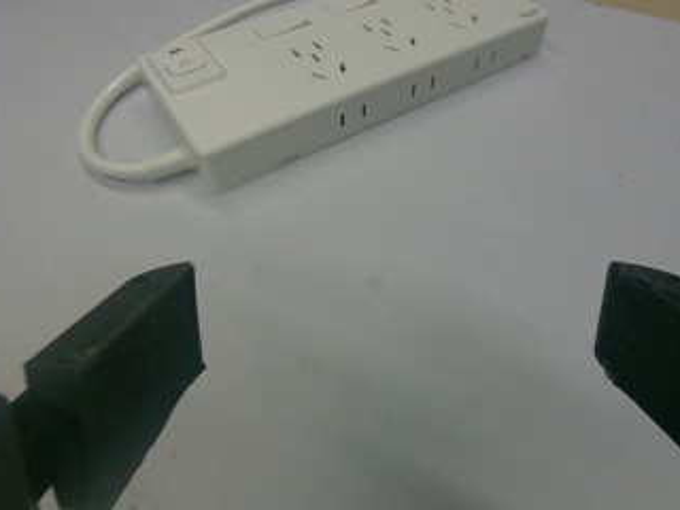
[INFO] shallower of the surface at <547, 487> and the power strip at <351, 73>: the surface at <547, 487>
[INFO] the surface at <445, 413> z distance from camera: 16cm
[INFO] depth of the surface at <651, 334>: 8cm
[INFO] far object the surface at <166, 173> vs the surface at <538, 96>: the surface at <538, 96>
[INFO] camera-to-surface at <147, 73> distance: 23cm
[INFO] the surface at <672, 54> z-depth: 28cm
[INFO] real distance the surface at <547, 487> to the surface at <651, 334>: 9cm
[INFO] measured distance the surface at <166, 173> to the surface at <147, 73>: 6cm
